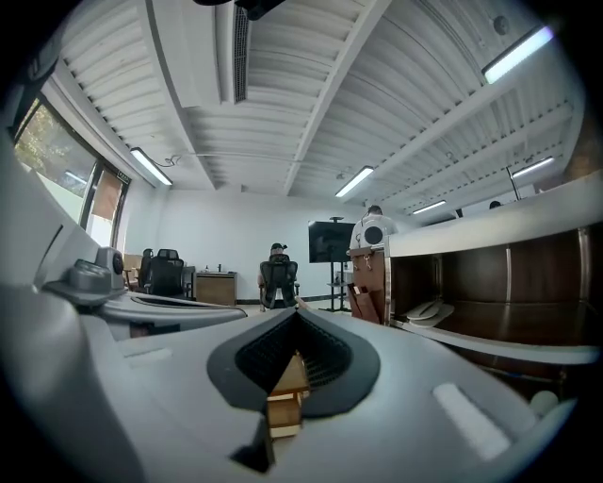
From the look of it, the spot at pixel 347,191 is 2.8 metres from the camera.
From the look of it, the spot at pixel 212,289 is 2.4 metres from the camera.
From the look of it, the spot at pixel 352,161 is 2.5 metres from the camera.
From the look of it, the spot at pixel 285,223 is 3.4 metres from the camera.
